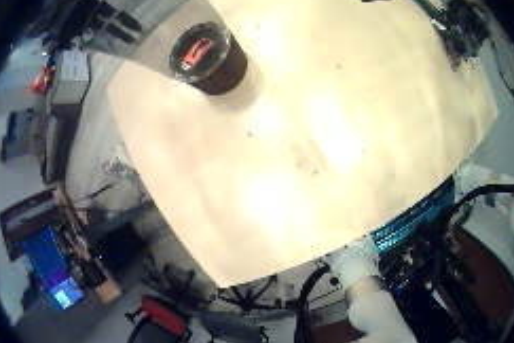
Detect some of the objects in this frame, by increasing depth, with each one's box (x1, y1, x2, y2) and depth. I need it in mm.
- red object: [180, 38, 214, 70], 150 mm
- dark round container: [169, 23, 247, 95], 168 mm

